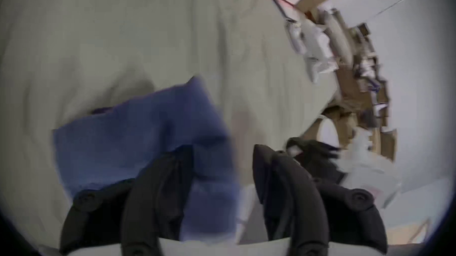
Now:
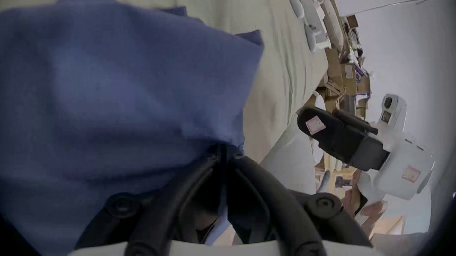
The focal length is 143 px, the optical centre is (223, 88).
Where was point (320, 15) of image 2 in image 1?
[323, 43]
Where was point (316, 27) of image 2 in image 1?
[318, 58]
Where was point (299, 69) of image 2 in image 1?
[294, 105]
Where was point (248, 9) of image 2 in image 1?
[246, 75]
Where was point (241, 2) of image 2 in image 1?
[240, 71]
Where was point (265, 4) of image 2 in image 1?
[261, 61]
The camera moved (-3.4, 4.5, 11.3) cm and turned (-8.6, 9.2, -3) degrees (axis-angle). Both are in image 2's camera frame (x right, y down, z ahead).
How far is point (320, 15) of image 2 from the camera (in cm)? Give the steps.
Match in image 1: (323, 43)
Lens distortion: too large to triangulate
Depth by eye ≈ 54.4 cm
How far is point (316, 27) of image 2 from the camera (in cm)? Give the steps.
Match in image 1: (318, 58)
Lens distortion: too large to triangulate
Depth by eye ≈ 45.9 cm
